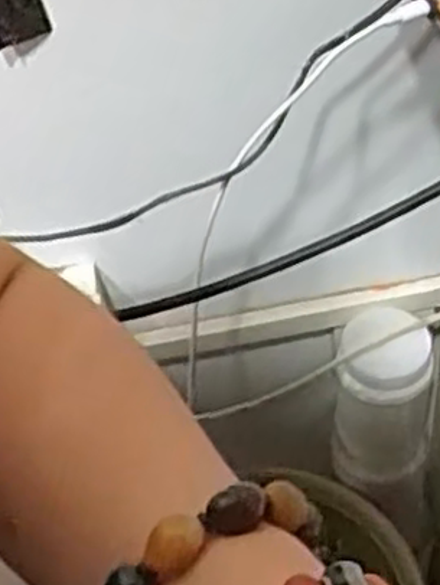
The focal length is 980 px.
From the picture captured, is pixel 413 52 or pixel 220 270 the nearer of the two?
pixel 413 52

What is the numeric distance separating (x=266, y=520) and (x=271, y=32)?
42.5 cm

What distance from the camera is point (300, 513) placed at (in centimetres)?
26.7

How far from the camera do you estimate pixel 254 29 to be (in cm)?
61.9

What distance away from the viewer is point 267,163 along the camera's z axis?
0.692m

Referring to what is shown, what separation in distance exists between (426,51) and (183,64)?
0.512ft

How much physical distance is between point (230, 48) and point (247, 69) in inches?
0.81

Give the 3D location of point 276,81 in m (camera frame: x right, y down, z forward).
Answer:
(0.038, -0.142, 0.653)

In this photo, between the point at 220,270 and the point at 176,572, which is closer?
the point at 176,572

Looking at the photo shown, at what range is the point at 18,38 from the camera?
564 millimetres

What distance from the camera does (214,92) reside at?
65.0cm

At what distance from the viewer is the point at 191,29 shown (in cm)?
61.3

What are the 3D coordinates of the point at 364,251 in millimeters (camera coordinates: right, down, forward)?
(114, -32, 765)

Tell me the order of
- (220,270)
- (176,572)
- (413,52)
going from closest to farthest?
1. (176,572)
2. (413,52)
3. (220,270)

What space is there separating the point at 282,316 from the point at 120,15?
0.301 metres

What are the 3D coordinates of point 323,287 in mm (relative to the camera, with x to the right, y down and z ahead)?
(84, -4, 790)

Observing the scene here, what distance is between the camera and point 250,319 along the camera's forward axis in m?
0.800

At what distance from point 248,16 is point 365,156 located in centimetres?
13.8

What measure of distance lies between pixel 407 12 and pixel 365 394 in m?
0.343

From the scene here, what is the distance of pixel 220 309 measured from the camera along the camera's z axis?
78.6cm

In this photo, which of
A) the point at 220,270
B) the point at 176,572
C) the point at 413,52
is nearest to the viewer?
the point at 176,572

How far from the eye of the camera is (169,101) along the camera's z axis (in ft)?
2.125
